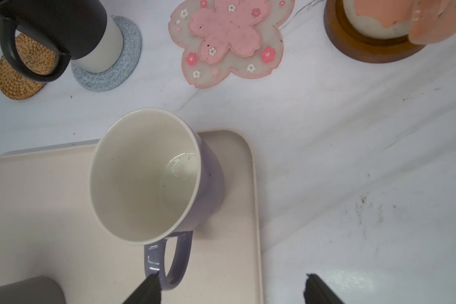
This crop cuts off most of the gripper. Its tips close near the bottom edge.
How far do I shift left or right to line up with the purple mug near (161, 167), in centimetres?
Something like 7.3 centimetres left.

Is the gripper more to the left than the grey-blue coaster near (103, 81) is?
no

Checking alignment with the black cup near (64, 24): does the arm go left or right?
Left, that's it.

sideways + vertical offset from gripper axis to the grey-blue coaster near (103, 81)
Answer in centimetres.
Shift 16.4 centimetres left and 6.6 centimetres up.

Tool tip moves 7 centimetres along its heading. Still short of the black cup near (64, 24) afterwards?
yes

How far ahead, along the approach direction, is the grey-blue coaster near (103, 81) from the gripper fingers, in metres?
0.228 metres from the fingertips.

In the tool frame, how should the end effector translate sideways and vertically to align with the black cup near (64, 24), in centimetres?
It's 16.2 centimetres left and 11.9 centimetres up in the gripper's frame.

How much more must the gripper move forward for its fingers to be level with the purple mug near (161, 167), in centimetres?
Roughly 13.8 centimetres.

